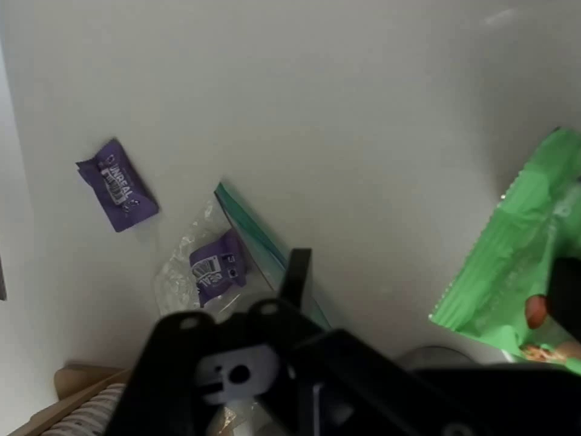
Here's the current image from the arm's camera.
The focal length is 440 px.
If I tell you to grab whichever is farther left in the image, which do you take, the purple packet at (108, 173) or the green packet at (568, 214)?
The purple packet.
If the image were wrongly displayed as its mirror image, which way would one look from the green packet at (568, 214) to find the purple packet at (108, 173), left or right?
Right.
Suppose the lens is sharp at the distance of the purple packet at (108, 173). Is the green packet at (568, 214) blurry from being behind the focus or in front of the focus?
In front of the focus.
